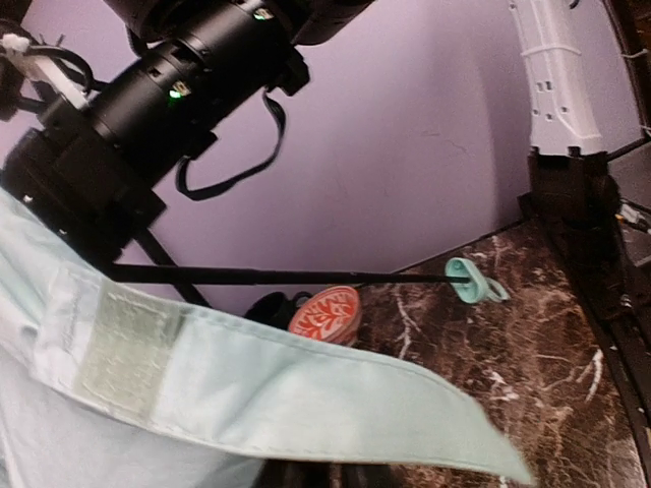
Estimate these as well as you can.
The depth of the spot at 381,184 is 58 centimeters.
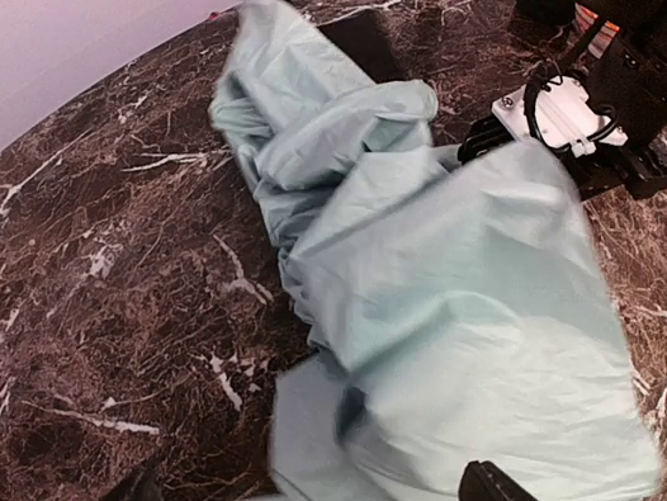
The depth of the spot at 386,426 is 16 centimeters.
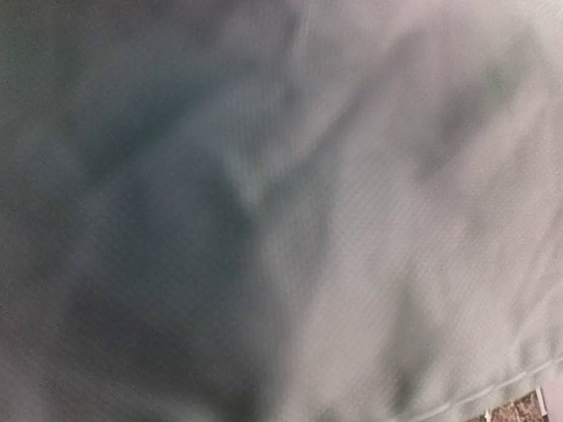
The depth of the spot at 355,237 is 11 centimeters.
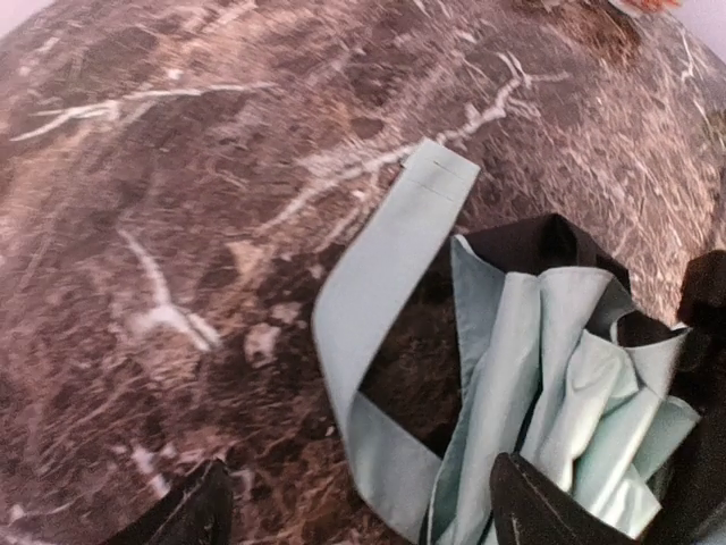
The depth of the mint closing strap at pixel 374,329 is 14 centimeters.
